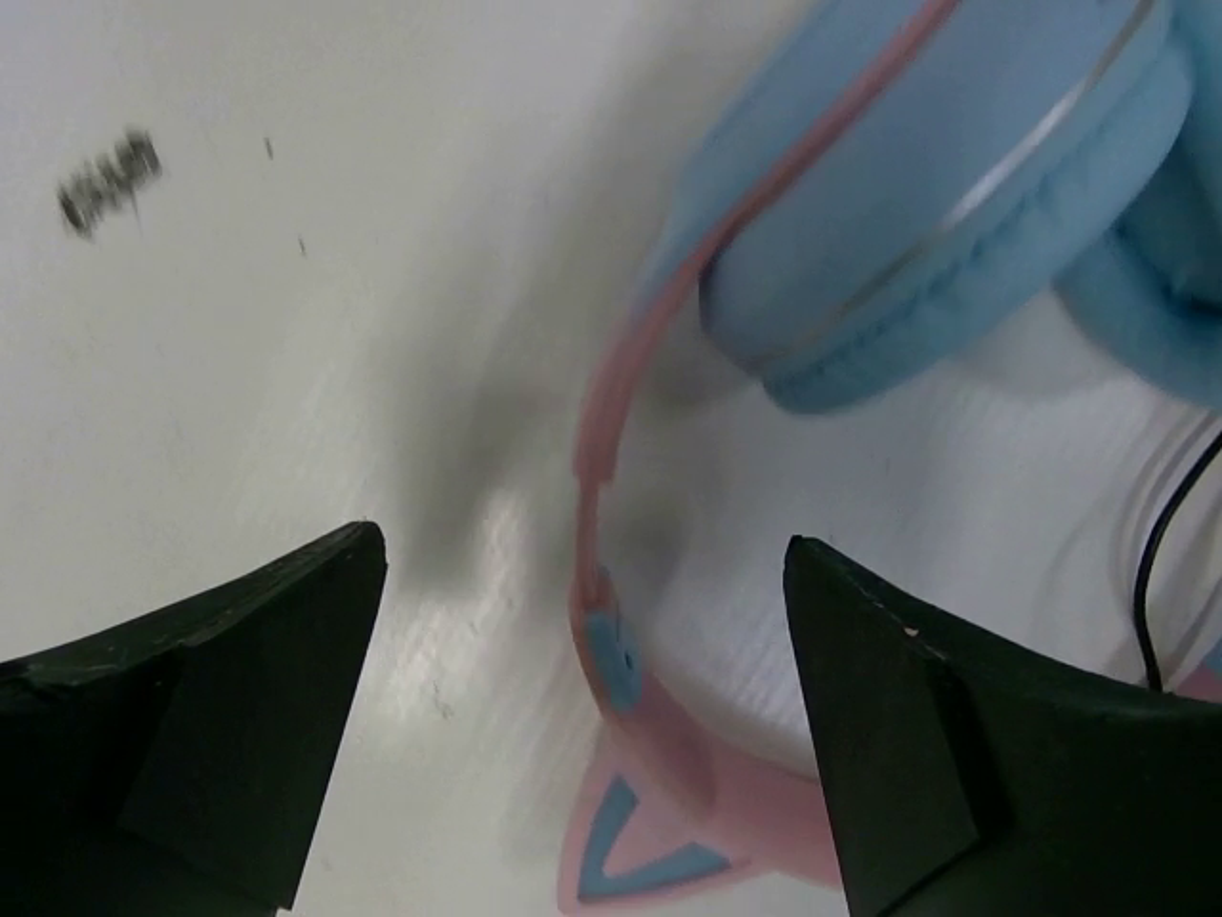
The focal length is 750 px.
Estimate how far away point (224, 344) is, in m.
0.18
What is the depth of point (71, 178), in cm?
17.5
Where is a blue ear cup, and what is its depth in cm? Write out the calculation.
Location: (860, 281)
Edge pixels: (873, 107), (1049, 279)
Size in the image = sqrt((1049 - 873)^2 + (279 - 107)^2) = 246 px
Actual size ≈ 3.5 cm
Depth = focal length * actual size / size in the image = 750 * 3.5 / 246 = 10.7 cm
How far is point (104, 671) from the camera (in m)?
0.08
